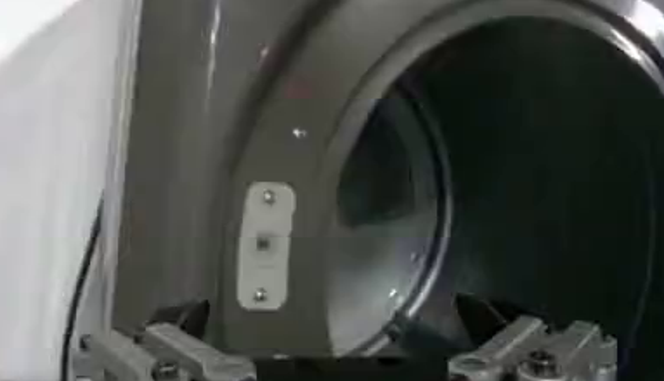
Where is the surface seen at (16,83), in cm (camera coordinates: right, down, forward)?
(-52.4, -17.7, 91.7)

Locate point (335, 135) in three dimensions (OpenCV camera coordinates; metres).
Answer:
(0.002, -0.038, 0.393)

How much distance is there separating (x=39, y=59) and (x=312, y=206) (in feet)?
2.486

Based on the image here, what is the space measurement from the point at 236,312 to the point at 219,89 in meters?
0.143

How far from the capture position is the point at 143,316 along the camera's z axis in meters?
0.359

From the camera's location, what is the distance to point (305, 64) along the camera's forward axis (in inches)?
14.90

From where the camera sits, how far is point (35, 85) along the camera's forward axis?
93.3 cm

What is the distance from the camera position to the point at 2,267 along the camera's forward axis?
935 millimetres

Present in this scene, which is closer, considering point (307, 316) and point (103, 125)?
point (307, 316)

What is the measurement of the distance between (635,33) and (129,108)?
43.1 centimetres

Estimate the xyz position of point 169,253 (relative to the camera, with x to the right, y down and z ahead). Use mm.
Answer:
(-103, 40, 358)

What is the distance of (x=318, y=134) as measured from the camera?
387mm

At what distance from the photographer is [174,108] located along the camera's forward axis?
0.354 metres

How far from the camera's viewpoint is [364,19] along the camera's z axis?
1.293 ft

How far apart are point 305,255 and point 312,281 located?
1.9 cm

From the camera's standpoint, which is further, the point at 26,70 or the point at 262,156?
the point at 26,70

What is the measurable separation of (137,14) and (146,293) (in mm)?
178

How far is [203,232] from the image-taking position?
35.9 centimetres

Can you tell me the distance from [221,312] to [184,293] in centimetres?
2.7

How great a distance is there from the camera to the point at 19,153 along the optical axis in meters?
0.932

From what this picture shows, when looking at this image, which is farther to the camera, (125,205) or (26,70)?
(26,70)
